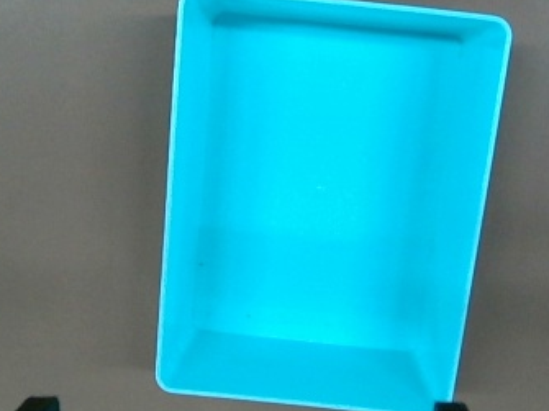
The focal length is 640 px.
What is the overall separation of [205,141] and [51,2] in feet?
0.60

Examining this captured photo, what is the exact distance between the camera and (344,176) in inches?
22.39

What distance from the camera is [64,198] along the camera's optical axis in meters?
0.59

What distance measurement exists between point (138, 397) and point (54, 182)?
0.22m

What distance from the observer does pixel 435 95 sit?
0.55 metres

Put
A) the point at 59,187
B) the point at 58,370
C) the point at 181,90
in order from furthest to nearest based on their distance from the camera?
the point at 58,370 > the point at 59,187 > the point at 181,90

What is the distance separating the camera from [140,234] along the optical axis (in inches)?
23.41

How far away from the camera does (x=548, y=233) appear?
57.0 cm

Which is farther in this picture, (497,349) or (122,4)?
(497,349)

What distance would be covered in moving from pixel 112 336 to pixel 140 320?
33 millimetres

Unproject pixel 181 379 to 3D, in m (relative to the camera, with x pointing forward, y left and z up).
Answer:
(0.528, 0.076, -0.142)

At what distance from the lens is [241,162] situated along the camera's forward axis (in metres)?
0.57

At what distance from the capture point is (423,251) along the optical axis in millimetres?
571

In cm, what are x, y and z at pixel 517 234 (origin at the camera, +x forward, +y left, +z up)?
(57.2, -22.1, -2.7)

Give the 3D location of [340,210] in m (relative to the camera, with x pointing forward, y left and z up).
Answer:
(0.575, -0.060, -0.004)

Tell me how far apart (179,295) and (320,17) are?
257 mm

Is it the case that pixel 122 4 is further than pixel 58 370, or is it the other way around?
pixel 58 370

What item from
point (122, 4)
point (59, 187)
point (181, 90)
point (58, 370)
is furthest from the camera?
point (58, 370)

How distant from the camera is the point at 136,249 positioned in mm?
598

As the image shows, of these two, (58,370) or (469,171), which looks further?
(58,370)

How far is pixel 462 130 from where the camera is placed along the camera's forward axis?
502mm

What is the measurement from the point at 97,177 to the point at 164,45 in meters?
0.14

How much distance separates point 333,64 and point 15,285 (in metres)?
0.36
